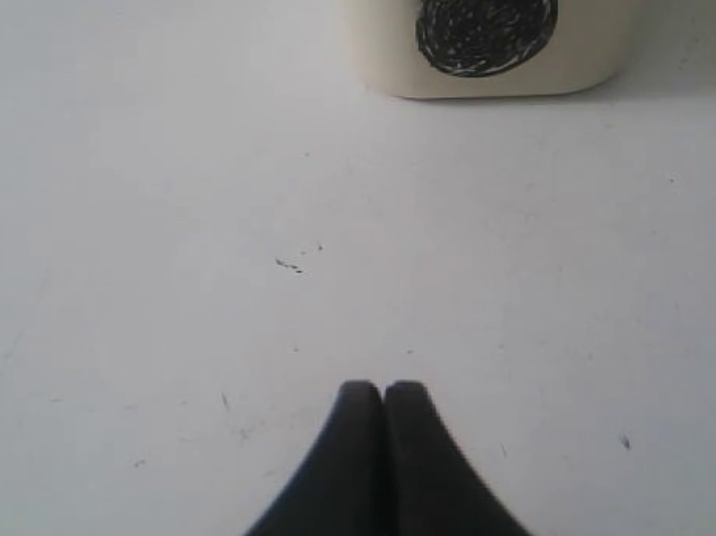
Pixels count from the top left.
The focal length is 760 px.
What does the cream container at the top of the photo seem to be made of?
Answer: It looks like it is made of smooth plastic or card.
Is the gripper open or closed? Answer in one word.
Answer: Closed
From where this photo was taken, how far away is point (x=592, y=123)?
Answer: About 0.380 m from the camera.
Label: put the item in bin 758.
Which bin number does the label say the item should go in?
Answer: Bin 758
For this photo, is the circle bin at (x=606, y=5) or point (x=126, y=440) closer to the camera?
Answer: The nearer one is point (x=126, y=440).
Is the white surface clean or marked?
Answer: It is marked with scattered small dark specks and scuffs.
